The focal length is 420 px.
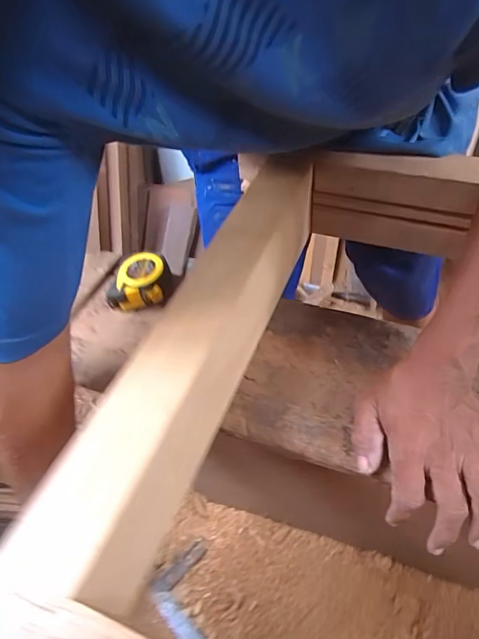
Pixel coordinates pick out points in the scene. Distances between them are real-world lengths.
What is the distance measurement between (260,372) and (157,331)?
0.136 metres

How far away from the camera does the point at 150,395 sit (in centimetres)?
30.8

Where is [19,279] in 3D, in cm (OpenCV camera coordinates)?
(-15.8, -2.8, 30.4)

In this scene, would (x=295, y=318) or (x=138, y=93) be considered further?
(x=295, y=318)

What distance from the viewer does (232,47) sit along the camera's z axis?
0.244 m

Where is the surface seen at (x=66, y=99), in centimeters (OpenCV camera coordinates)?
(-9.3, -11.8, 23.4)

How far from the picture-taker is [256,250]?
1.294 feet

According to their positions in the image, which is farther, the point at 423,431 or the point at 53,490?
the point at 423,431

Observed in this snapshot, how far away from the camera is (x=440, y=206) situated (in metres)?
0.453

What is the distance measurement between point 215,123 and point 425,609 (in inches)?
28.53

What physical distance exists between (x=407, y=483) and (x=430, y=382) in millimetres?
91

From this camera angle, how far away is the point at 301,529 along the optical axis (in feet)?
2.350

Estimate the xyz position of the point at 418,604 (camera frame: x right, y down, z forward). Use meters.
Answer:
(0.277, 0.442, 0.611)

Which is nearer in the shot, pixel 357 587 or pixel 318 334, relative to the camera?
pixel 318 334

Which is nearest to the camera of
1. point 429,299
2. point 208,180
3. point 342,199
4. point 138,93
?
point 138,93

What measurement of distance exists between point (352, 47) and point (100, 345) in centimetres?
37.9

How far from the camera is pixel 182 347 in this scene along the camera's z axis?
0.331 metres

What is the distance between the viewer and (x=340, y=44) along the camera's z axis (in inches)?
10.68

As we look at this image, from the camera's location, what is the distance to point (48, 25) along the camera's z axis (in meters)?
0.206

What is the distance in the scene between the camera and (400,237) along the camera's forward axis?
56.4cm

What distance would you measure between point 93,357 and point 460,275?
0.390 meters

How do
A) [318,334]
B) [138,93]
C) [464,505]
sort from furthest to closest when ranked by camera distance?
[318,334] > [464,505] > [138,93]

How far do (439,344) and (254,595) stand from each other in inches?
22.73
